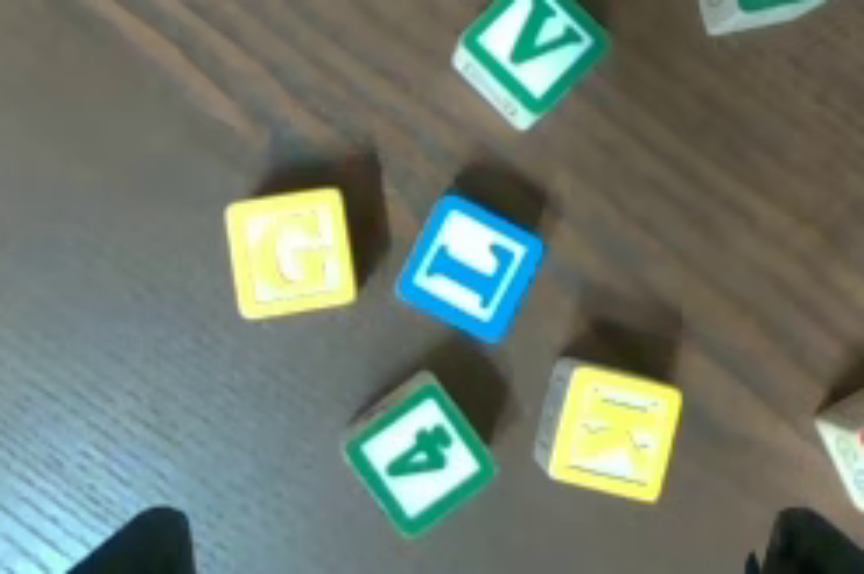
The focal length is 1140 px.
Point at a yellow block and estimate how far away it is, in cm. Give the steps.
Location: (285, 229)
Opposite edges: (231, 263), (349, 245)
Span in the image = sqrt((349 - 231)**2 + (263 - 245)**2) = 119 px
Physical span ~ 3.0 cm
Depth = focal length * physical span / span in the image = 1140 * 3.0 / 119 = 28.7 cm
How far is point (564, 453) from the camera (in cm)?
29.5
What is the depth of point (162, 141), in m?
0.322
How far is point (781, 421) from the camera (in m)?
0.331
